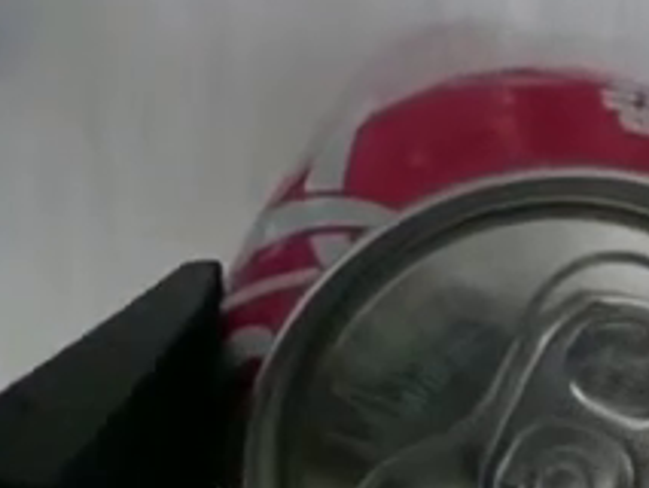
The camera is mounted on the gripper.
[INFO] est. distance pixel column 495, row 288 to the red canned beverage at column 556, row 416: 1.3 centimetres
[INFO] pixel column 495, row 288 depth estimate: 8.4 centimetres
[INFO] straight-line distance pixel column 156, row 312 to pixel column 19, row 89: 12.3 centimetres
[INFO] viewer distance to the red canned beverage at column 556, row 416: 8.6 centimetres
